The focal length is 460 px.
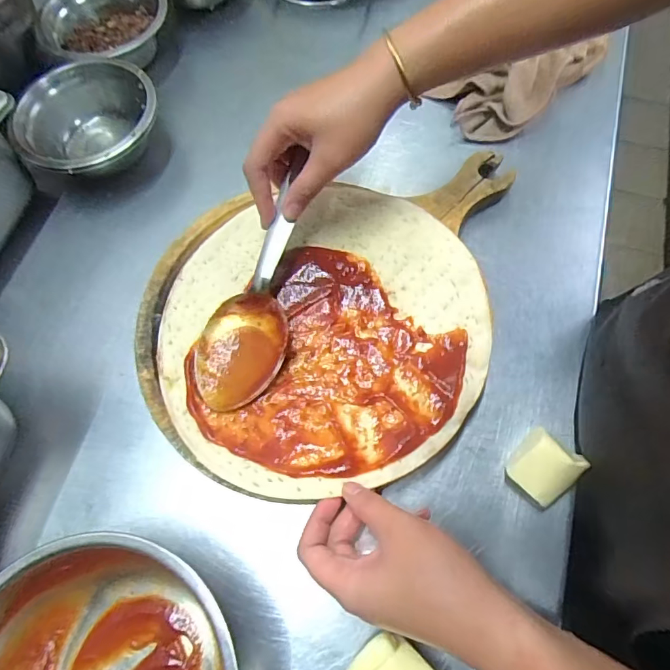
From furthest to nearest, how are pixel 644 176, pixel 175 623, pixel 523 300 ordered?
pixel 644 176
pixel 523 300
pixel 175 623

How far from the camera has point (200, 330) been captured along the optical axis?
0.363 m

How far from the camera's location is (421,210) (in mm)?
394

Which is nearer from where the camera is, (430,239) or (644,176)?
(430,239)

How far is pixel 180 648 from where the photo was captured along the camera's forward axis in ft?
1.011

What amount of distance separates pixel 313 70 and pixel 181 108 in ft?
0.520

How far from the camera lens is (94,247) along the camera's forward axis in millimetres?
422

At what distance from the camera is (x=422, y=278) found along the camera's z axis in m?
0.372

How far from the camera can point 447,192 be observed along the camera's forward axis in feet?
1.337

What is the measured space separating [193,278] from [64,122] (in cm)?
23.2

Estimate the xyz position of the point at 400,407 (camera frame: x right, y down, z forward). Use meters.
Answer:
(0.047, 0.053, 0.333)

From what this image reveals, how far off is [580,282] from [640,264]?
1.153 metres

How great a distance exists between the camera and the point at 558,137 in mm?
463

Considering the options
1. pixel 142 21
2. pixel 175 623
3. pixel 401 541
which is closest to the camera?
pixel 401 541

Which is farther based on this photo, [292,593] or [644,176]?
[644,176]

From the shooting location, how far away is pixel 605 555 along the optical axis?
0.298 metres

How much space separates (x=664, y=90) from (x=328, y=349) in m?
1.704

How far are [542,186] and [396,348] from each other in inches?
9.05

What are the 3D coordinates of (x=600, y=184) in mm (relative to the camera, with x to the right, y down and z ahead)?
(255, -145, 437)

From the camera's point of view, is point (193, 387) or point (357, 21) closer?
point (193, 387)

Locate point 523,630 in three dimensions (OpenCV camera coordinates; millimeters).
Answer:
(92, 145, 224)

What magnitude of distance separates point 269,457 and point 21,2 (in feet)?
1.719

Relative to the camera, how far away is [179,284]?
0.381 meters
